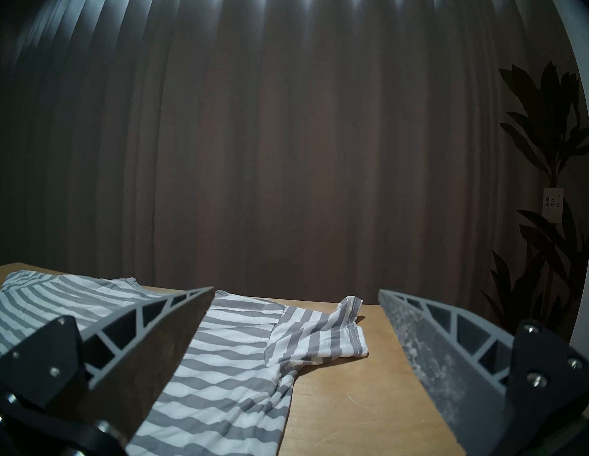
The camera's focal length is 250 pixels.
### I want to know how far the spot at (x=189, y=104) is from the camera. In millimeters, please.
1080 mm.

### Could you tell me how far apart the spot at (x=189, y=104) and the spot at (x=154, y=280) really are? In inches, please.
33.5 in.

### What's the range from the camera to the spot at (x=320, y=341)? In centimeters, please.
33.2 cm.

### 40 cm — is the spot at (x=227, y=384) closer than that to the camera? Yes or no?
Yes.

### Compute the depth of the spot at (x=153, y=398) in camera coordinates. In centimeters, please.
6.7 cm.

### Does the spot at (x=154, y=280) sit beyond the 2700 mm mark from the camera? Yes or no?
No.

